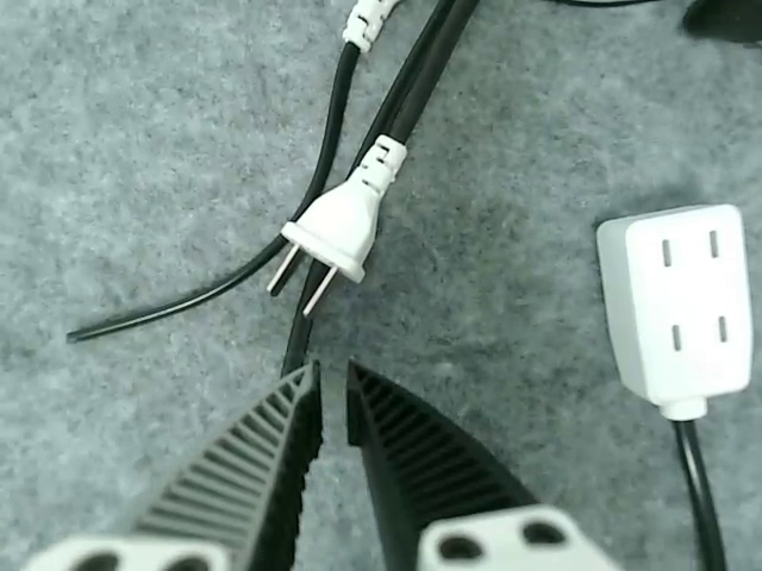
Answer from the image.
(1) If you measured the white two-socket outlet at (x=675, y=312) with a tape, what would you get along its longest side?
Solution: 4.2 centimeters
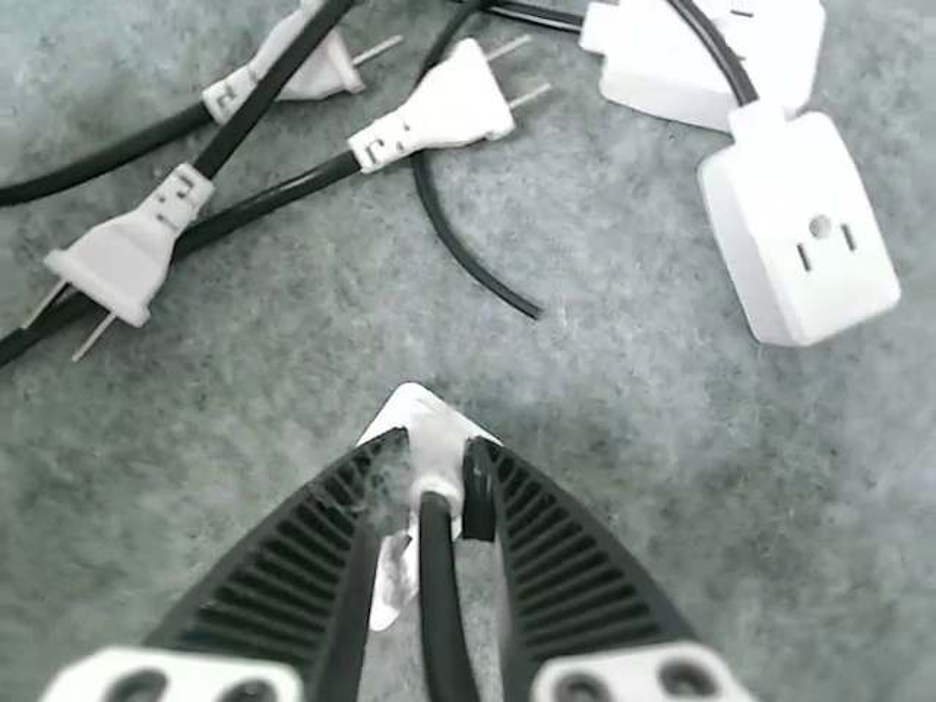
(2) If you measured the socket at (x=796, y=240) with a tape, what would you get along its longest side?
Solution: 5.7 centimeters
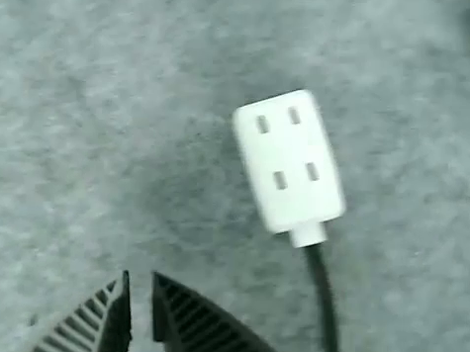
(3) If you measured the outlet block at (x=290, y=160) with a tape, what would you get along its longest side?
Solution: 4.3 centimeters
